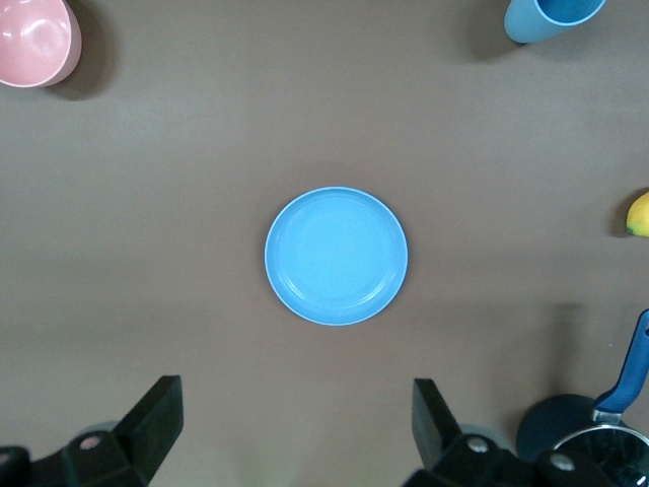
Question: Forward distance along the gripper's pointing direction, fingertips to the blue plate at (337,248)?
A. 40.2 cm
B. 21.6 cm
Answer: A

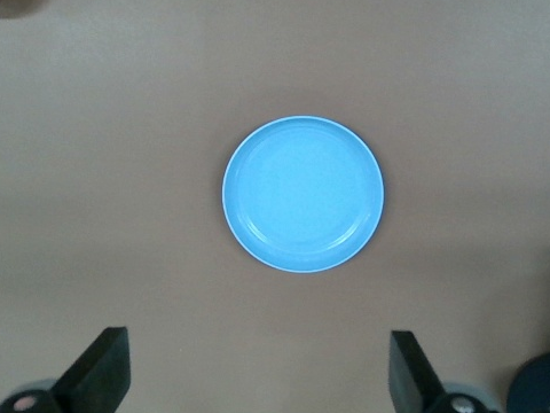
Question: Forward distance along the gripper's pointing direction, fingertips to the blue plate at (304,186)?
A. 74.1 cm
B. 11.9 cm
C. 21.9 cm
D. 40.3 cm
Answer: D

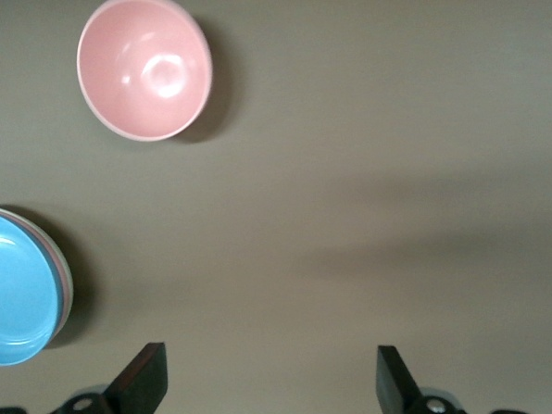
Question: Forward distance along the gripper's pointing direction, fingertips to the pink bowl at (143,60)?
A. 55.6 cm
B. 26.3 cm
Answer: B

